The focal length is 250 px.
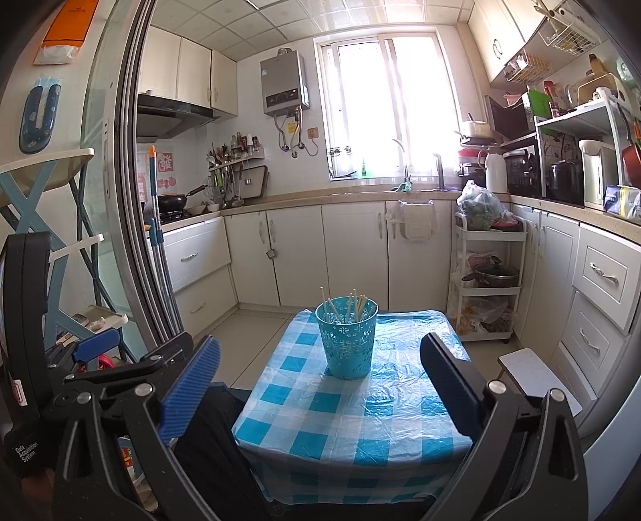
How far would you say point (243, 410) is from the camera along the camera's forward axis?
1.417ft

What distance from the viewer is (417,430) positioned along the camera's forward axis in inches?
13.51

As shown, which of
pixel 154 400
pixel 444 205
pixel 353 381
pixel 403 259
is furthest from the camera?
pixel 403 259

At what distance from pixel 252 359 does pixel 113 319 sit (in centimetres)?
100.8

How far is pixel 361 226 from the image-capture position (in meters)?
1.360

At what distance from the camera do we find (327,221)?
141.2 cm

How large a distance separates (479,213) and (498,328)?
637 mm

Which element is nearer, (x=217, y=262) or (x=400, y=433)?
(x=400, y=433)

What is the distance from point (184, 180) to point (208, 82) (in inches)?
35.36

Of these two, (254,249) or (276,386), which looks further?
(254,249)

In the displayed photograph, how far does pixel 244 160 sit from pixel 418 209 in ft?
4.760

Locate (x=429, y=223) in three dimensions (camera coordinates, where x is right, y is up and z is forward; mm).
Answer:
(537, 220, 1120)

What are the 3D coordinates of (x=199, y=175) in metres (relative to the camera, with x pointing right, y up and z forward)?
(-1.124, 0.862, 1.985)

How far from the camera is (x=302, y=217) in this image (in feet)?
4.760

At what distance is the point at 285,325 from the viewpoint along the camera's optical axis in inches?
62.82

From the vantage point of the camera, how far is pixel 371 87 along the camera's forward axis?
156.4cm

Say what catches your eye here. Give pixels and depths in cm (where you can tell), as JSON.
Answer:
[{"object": "blue-and-white checked cover", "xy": [353, 417], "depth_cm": 40.6}, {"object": "white stool", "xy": [537, 377]}, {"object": "teal perforated holder", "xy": [347, 338], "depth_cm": 46.7}]

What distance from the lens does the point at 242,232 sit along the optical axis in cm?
160.1
